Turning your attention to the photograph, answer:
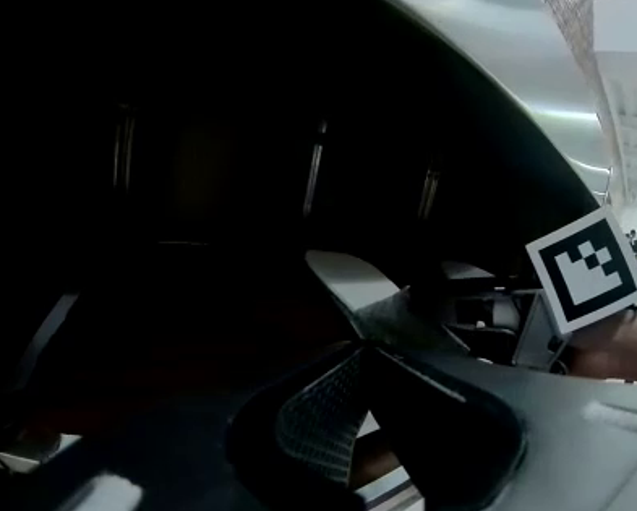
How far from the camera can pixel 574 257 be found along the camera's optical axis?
3.94 inches

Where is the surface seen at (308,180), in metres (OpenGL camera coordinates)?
(-0.023, 0.155, -0.496)

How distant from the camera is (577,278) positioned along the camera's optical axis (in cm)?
9.8

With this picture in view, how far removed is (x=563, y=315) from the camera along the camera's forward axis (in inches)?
4.06

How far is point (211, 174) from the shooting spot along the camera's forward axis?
1.414 feet

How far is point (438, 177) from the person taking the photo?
1.973 feet

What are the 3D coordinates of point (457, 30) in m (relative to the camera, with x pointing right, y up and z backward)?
(0.048, 0.082, -0.057)

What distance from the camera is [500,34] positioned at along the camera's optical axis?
0.204 ft

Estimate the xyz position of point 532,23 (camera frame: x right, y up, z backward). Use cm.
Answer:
(10.8, 12.1, -6.3)

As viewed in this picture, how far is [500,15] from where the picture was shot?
5.8 centimetres

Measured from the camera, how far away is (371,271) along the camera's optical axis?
1.230 feet

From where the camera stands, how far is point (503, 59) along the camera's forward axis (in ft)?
0.225
